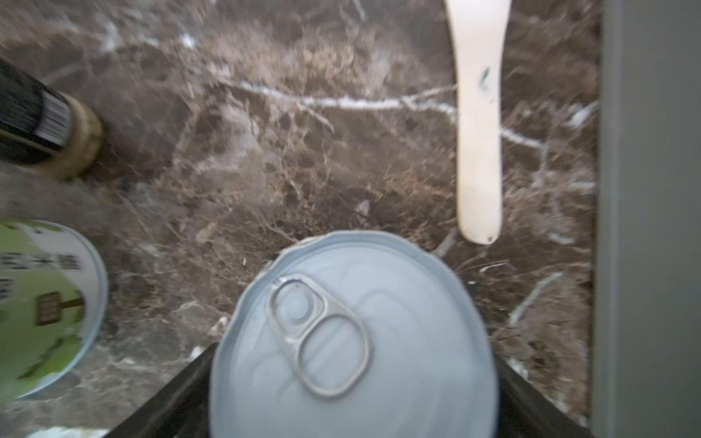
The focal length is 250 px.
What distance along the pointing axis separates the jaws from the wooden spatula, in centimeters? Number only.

13.6

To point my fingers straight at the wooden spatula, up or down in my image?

up

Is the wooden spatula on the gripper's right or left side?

right

